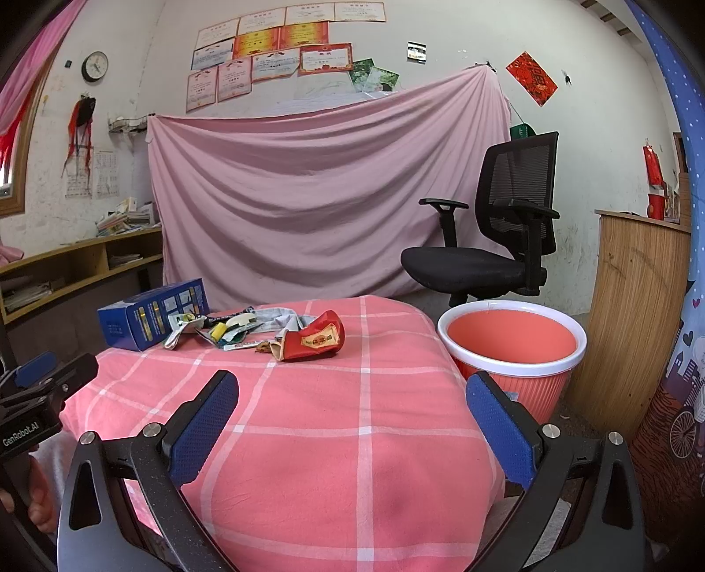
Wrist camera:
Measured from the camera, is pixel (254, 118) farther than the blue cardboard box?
Yes.

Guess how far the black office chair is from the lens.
Estimated at 69.9 centimetres.

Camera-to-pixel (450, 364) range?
I'd say 29.7 centimetres.

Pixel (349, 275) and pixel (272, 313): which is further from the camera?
Pixel (349, 275) is the farther one.

